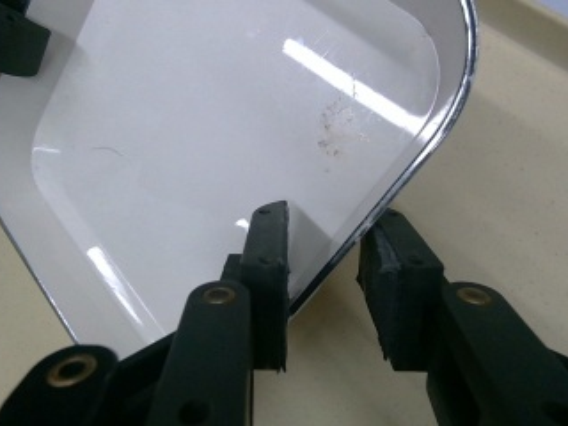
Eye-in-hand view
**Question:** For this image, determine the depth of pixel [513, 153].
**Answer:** about 5.2 in

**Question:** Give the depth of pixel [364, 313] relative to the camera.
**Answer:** about 5.0 in

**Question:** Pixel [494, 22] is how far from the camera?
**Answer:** about 5.8 in

